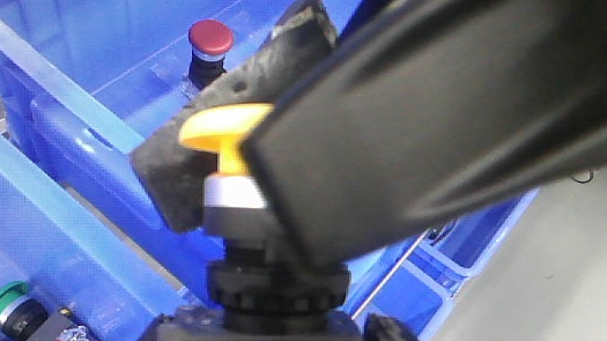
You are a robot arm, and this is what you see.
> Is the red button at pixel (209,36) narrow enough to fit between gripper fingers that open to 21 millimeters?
no
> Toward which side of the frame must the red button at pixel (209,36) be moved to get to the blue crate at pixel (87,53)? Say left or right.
left
